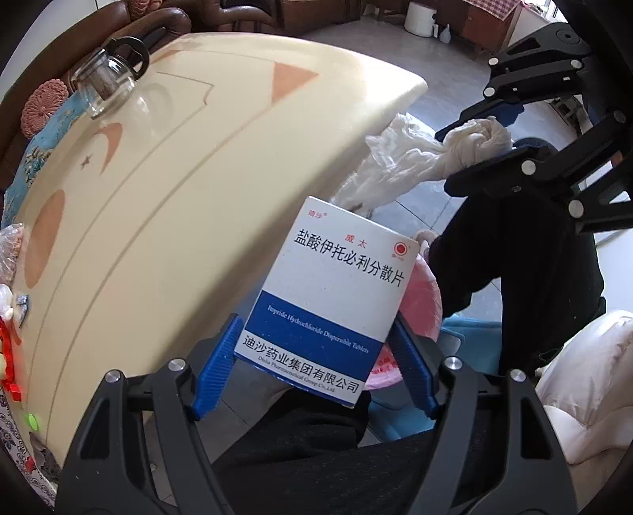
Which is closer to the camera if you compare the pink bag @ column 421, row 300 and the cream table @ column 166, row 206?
the cream table
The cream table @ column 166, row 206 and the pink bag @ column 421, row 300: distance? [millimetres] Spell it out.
four hundred twelve millimetres
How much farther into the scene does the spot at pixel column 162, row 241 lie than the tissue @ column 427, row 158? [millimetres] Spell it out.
ninety-eight millimetres
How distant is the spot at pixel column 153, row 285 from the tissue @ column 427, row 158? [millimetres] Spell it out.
two hundred thirty-nine millimetres
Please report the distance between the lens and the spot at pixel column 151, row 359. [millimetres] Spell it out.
one hundred sixty-nine millimetres
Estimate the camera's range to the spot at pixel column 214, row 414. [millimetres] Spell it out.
five hundred forty-three millimetres
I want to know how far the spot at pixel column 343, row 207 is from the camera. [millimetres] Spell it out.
one hundred forty-two millimetres
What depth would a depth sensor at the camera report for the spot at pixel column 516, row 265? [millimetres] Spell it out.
two hundred sixty-six millimetres
